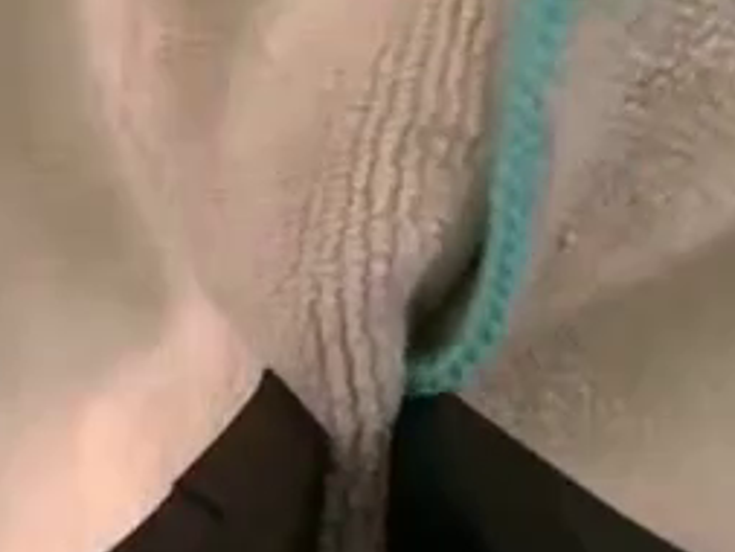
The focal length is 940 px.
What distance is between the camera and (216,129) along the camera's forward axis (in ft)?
0.343

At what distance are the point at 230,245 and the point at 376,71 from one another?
0.024m

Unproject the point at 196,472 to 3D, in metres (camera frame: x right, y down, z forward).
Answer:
(-0.014, 0.016, 0.077)

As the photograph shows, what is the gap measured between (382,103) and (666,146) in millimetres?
32

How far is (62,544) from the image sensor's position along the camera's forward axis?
134 millimetres

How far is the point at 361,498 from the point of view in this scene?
0.319 feet

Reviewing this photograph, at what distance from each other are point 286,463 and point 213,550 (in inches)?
0.64

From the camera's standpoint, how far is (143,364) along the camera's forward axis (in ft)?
0.416

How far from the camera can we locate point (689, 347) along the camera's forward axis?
0.125 metres

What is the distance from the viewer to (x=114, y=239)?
126 mm

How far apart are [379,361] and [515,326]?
0.076 ft

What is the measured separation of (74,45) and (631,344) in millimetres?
81

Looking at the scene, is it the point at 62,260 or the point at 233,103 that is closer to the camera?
the point at 233,103

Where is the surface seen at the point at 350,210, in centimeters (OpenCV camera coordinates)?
(-0.2, -0.7, 9.8)

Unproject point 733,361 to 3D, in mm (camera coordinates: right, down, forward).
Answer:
(46, 11, 126)

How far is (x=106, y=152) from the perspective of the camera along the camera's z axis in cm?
12.3

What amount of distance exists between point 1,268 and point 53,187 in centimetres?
1.5

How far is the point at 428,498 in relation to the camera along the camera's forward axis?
82 millimetres

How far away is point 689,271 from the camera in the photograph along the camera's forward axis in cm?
12.1

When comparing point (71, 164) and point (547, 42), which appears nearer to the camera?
point (547, 42)
